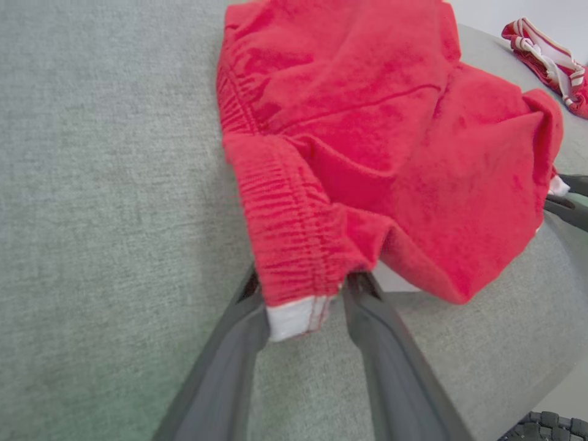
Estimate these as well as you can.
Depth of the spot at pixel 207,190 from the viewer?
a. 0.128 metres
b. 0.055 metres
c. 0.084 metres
a
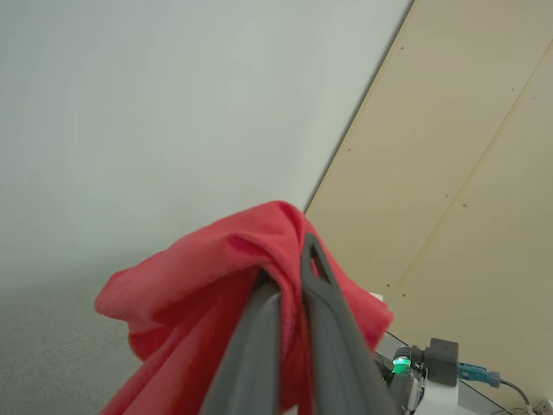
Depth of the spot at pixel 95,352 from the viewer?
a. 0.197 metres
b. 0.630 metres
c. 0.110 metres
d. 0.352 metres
d
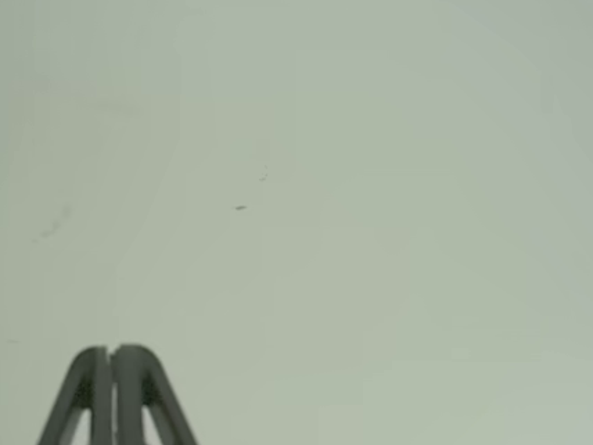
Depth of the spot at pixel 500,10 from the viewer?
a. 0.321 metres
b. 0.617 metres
b
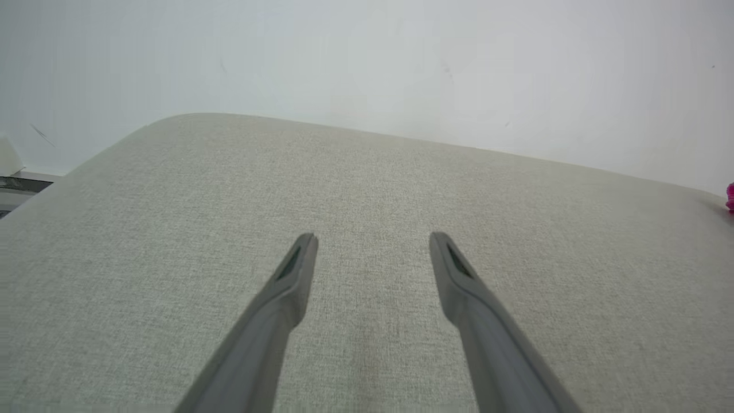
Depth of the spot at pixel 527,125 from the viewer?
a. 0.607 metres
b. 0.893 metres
a
